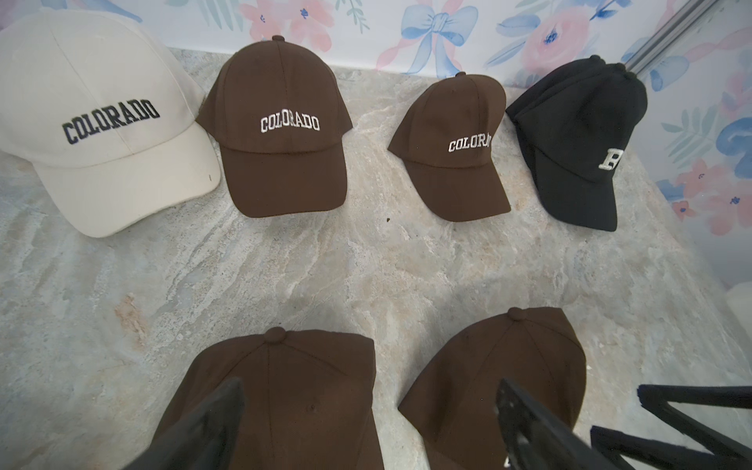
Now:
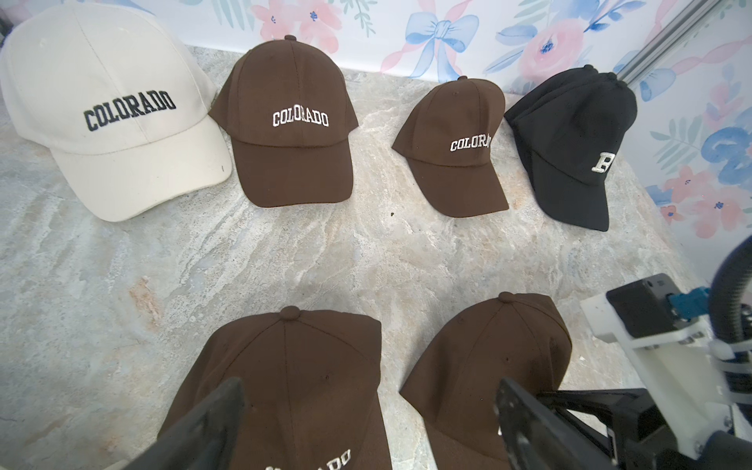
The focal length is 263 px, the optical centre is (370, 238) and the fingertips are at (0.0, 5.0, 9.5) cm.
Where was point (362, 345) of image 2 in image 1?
[349, 368]
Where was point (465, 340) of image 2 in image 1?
[471, 361]
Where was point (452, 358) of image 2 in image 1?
[455, 377]
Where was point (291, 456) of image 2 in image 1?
out of view
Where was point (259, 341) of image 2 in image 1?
[242, 366]
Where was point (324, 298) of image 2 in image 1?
[316, 311]
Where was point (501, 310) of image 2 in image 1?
[510, 329]
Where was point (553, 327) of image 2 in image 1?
[567, 348]
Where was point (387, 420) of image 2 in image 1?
[382, 438]
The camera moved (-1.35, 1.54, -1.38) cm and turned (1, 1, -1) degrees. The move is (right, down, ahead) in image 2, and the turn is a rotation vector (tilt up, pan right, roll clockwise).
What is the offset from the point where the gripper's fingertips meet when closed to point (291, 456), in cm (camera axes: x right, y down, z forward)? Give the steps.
In image 1: out of view, so can't triangulate
Depth ~ 18.1 cm
Right of the camera ~ -5.5 cm
Down from the camera ~ 14.0 cm
Offset = (right, down, depth) - fingertips = (-5.5, 14.0, 18.1) - (0.0, 5.0, 9.5) = (-5.5, 9.0, 8.6) cm
Between the fingers? no
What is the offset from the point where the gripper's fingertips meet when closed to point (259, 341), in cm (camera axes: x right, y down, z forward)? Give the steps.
In image 1: (242, 366)
Lens distortion: small
With the camera's turn undone = (242, 366) rotated by (-1, -1, 1) degrees = (233, 371)
Parallax in y = 371 - 341 = 30 px
Pixels from centre = 371 - 238 = 133 px
Depth = (focal length * move down - pixels from centre * move ahead) / parallax = (263 * 1.54 - 133 * (-1.38)) / 30 = (405.02 - (-183.54)) / 30 = 588.56 / 30 = 19.6 cm
Right of the camera ~ -8.3 cm
Down from the camera ~ 7.2 cm
Offset = (right, down, depth) - fingertips = (-8.3, 7.2, 19.6) - (0.0, 5.0, 9.5) = (-8.3, 2.2, 10.1) cm
Between the fingers? no
